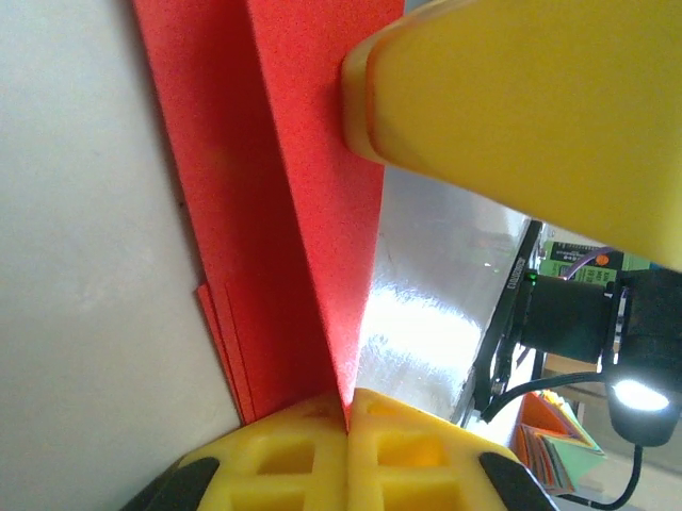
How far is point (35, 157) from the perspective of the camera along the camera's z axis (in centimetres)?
4.2

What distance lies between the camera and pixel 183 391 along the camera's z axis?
0.208 ft

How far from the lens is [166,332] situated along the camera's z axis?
0.058 meters

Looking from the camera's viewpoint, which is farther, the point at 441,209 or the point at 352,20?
the point at 441,209

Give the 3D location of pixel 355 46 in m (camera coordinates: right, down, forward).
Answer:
(0.002, -0.032, 0.064)

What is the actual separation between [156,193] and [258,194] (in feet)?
0.047

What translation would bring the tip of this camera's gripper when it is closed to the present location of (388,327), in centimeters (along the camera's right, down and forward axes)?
(1.3, -1.2, 3.8)

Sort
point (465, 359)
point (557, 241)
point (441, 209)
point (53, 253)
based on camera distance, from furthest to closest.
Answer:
point (557, 241)
point (465, 359)
point (441, 209)
point (53, 253)

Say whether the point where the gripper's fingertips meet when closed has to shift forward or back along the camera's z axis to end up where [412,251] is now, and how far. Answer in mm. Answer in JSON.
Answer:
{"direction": "forward", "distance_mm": 46}

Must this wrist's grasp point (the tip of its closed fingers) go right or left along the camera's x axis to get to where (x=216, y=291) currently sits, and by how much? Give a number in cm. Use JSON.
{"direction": "left", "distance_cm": 2.0}

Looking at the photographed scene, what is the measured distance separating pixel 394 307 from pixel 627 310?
24.7 cm

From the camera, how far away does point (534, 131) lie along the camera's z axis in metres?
0.047

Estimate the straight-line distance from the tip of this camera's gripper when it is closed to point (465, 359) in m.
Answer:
0.169

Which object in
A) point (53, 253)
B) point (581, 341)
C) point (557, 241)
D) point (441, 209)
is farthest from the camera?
point (557, 241)

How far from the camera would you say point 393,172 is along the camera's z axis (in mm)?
116

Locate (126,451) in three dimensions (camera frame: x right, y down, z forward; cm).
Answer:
(-3.0, 2.7, 5.7)

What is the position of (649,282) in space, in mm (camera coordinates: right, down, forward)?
(219, 20, 294)

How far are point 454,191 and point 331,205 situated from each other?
0.112 meters

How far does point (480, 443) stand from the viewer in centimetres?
6.7

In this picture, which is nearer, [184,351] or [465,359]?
[184,351]

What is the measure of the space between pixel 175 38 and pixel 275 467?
68mm

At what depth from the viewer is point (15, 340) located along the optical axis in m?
0.043

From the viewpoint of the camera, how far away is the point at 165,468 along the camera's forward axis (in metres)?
0.063

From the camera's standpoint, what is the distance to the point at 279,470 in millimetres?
73

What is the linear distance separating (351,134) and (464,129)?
0.021 m

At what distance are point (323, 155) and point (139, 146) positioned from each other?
0.027 m
